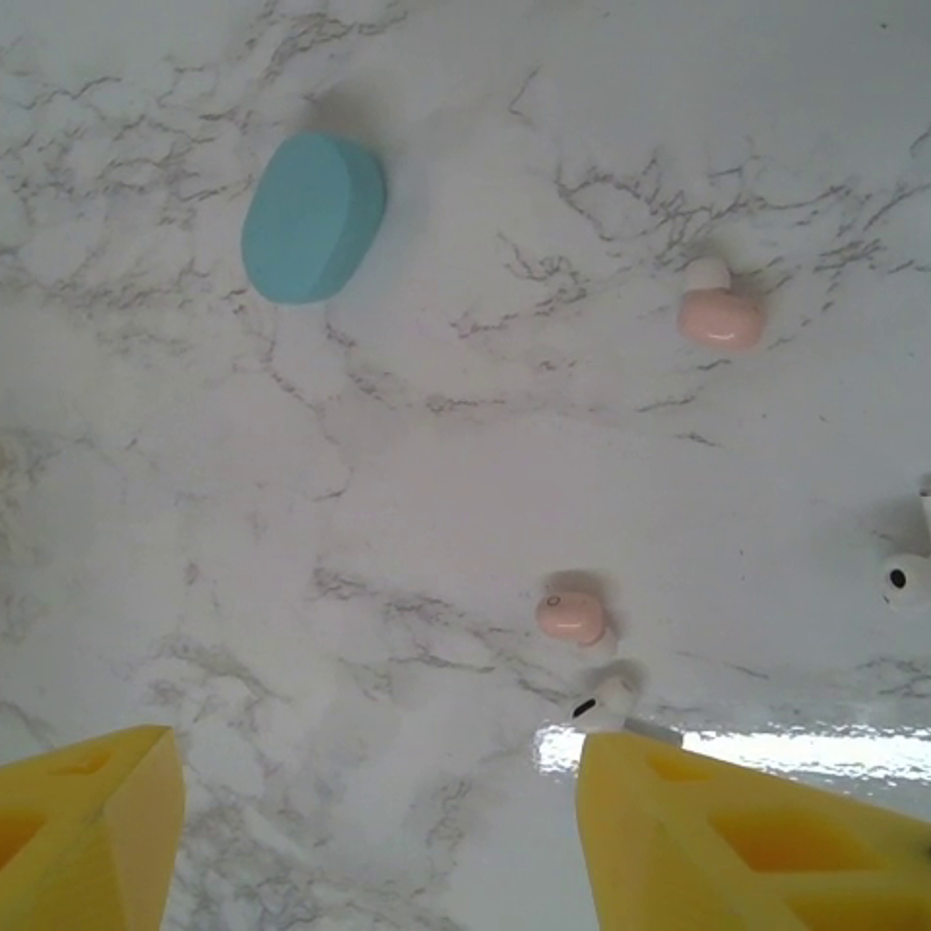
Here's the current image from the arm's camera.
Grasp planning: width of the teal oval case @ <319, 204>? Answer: ~4.5 cm
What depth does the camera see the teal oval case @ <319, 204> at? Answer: ~24.9 cm
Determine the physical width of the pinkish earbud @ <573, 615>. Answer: ~1.5 cm
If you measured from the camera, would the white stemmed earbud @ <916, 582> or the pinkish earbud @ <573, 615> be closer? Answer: the white stemmed earbud
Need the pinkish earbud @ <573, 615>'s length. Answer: ~2.7 cm
